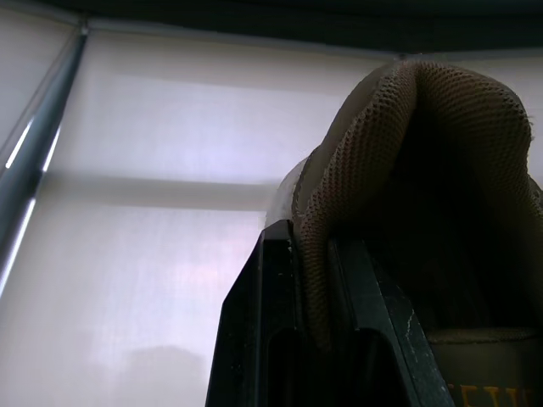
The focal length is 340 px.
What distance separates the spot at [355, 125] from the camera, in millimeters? 68 millimeters.
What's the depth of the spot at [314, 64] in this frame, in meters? 0.875 meters.
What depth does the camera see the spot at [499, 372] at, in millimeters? 76 millimeters.
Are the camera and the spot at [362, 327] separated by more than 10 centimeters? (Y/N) N.
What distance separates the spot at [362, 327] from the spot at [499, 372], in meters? 0.043 meters.
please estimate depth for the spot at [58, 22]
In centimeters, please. 85.0 centimeters.
